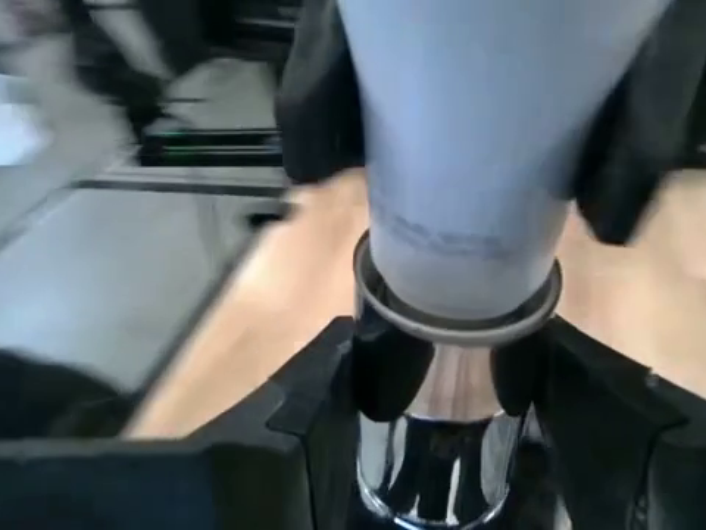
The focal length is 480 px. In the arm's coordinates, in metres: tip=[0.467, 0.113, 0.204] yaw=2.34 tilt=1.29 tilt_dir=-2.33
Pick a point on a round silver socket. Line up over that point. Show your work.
Round silver socket: pixel (436, 427)
Going straight down, the gripper lands: below the image
Offset right in the image ≈ -0.002 m
Offset up in the image ≈ -0.023 m (as if seen from straight overhead; perspective puts the point's pixel above the landing spot)
Image right, in the arm's axes = (cos(yaw), sin(yaw)) = (cos(2.34), sin(2.34)) = (-0.696, 0.718)
Image up, in the arm's axes = (-sin(yaw), cos(yaw)) = (-0.718, -0.696)
Move = offset right * image right + offset up * image up = -0.002 * (-0.696, 0.718) + (-0.023) * (-0.718, -0.696) = (0.018, 0.015) m
Goal = tip + move = (0.467, 0.113) + (0.018, 0.015) = (0.485, 0.128) m
Distance to move = sqrt(0.018^2 + 0.015^2) = 0.023 m
Already lined up (within 0.02 m)? 0.023 >= 0.02, so no
